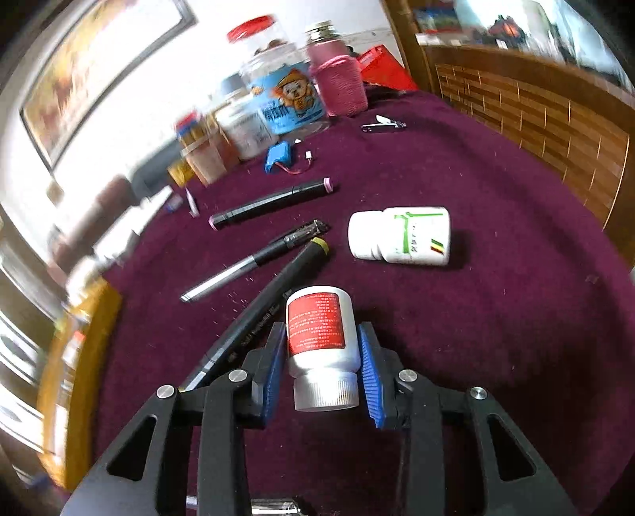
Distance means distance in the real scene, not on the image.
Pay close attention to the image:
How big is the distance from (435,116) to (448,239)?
0.747 feet

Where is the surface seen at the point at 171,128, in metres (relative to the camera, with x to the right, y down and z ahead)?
(-1.049, -0.994, 1.291)

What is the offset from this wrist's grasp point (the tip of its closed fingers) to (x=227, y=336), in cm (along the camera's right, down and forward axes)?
(-6.0, 0.8, 1.6)

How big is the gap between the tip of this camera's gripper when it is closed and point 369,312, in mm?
31

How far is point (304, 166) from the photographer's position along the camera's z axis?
0.937 feet

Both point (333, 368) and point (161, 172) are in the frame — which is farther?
point (161, 172)

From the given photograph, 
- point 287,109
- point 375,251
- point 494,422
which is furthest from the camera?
point 287,109

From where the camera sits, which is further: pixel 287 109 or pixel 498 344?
pixel 287 109

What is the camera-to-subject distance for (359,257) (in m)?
0.151

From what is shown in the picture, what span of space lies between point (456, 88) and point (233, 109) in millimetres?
984

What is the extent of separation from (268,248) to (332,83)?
1.006ft

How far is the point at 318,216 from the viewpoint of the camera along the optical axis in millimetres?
211

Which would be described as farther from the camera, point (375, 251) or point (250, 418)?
point (375, 251)

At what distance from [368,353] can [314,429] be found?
2.13 inches

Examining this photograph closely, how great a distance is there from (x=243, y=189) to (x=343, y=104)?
0.711ft

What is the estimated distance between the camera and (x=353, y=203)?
20.5 centimetres

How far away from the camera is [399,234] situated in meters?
0.128

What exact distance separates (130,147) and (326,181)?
1.980 meters

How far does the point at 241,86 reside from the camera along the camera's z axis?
38.3 centimetres

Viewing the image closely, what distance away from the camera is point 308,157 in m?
0.283

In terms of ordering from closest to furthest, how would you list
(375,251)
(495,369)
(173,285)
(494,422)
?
(494,422) → (495,369) → (375,251) → (173,285)

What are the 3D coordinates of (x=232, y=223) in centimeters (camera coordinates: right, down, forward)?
(-9.7, -5.1, 25.8)

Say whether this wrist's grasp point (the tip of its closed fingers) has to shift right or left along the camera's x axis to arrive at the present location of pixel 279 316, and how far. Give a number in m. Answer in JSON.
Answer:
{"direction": "left", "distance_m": 0.027}

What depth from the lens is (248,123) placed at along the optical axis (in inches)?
13.59

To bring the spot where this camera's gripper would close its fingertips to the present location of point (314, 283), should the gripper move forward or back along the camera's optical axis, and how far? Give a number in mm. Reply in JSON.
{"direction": "forward", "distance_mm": 37}

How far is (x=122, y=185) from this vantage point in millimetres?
1358

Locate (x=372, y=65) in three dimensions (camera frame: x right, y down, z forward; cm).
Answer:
(22.0, -83.6, 72.9)
